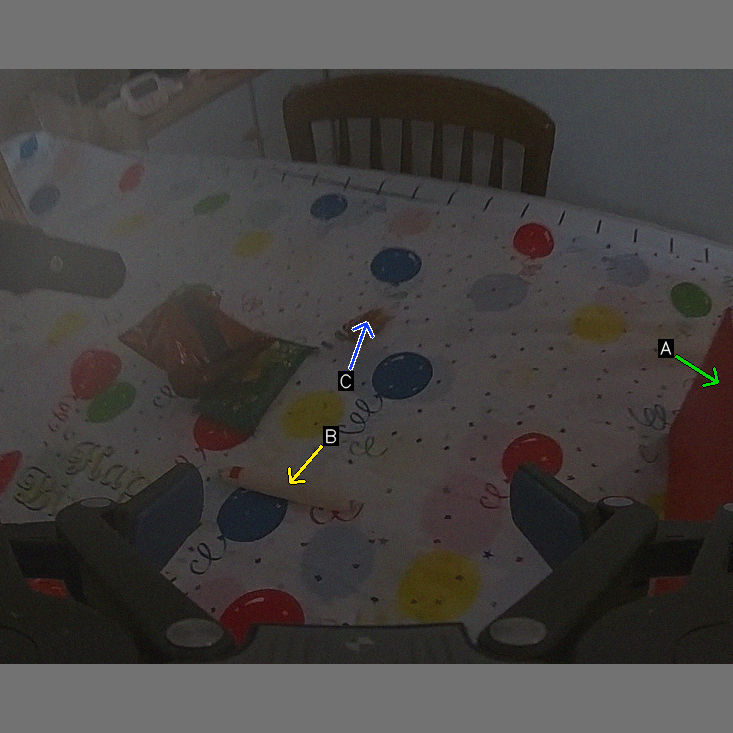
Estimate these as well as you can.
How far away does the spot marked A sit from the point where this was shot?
about 9.3 inches

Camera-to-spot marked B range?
about 12.2 inches

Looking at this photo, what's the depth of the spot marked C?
about 15.4 inches

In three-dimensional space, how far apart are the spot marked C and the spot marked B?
about 5.3 inches

